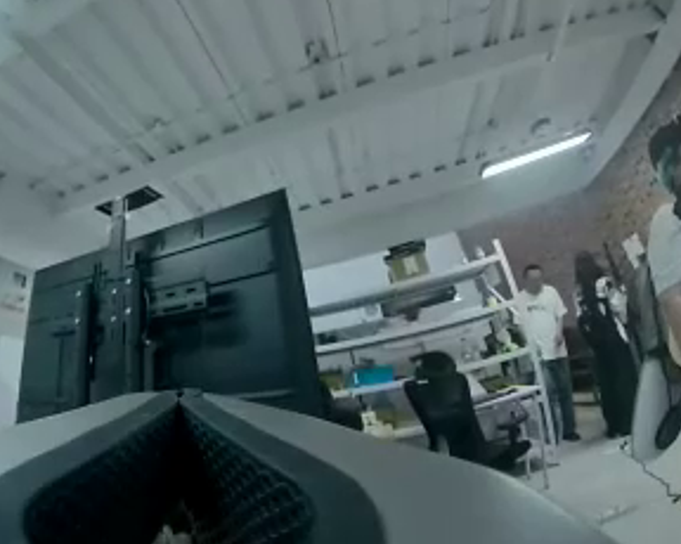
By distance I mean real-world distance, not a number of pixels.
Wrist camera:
Prompt: Please estimate how far the spot at [261, 121] lies from the spot at [502, 107]. Round it. Don't use digits.
Response: Two hundred thirty-one centimetres.

Prompt: From where this photo was taken, how far away is the spot at [419, 60]? Round it. Don't use digits.
Response: Two hundred forty-four centimetres.

Prompt: Could you estimate how far the spot at [5, 254] is from the camera? Round it. Don't use digits.
Response: One hundred eighty-six centimetres.

